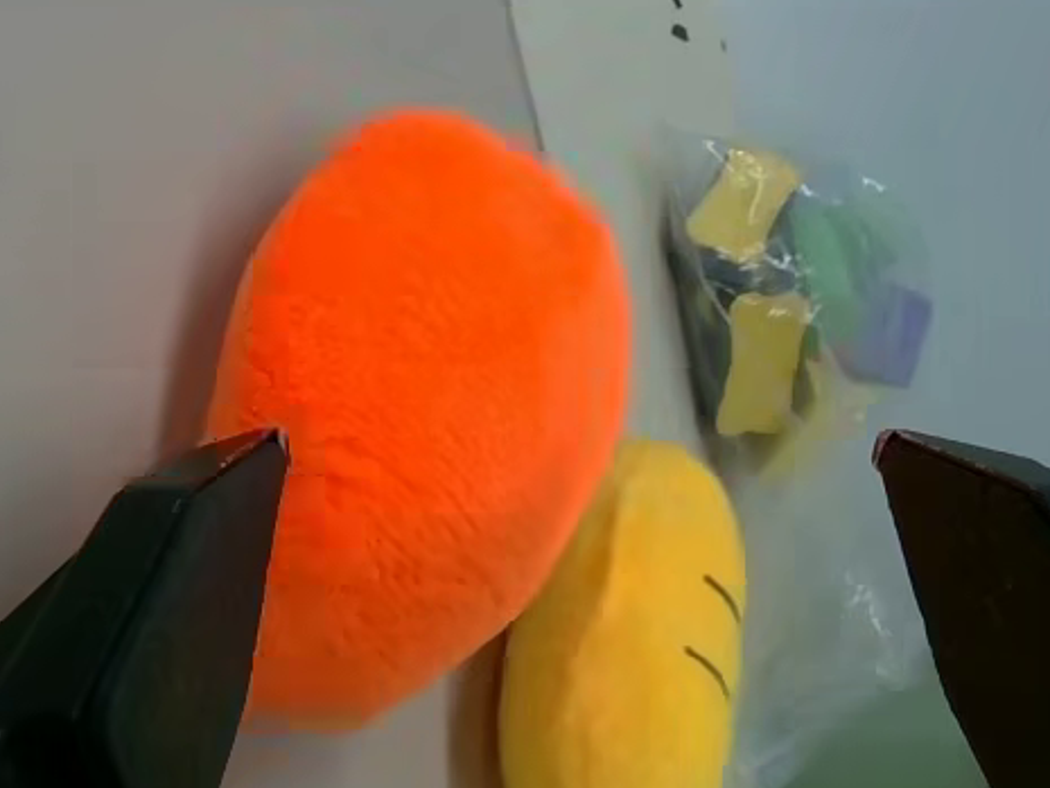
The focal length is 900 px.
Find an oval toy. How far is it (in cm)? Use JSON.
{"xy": [423, 407], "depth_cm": 12.1}
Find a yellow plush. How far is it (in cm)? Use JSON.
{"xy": [626, 678], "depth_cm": 18.1}
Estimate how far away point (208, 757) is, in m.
0.076
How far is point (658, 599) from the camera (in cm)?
19.4
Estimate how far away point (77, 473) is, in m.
0.114
